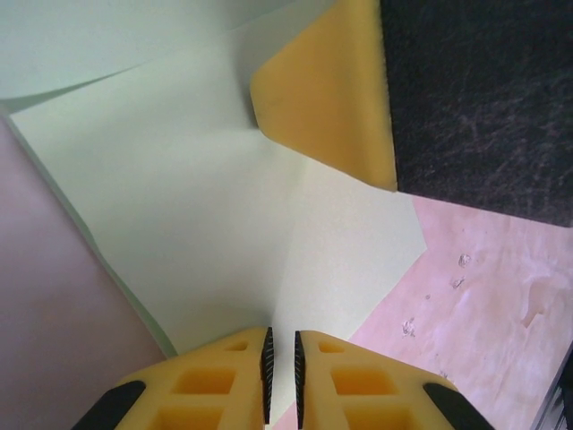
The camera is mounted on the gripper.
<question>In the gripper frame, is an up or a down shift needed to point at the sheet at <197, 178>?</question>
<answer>up</answer>
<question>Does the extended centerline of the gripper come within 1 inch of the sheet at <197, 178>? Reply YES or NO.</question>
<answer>NO</answer>
